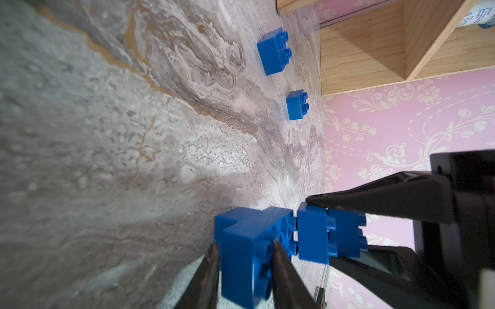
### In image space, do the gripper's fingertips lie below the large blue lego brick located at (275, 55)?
yes

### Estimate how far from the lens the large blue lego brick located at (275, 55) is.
0.174 meters

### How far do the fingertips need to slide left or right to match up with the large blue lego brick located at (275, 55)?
right: 0.030 meters

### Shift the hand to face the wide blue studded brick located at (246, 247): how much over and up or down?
right: 0.000 meters, up: 0.012 meters

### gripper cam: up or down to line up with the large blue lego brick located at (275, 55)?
up

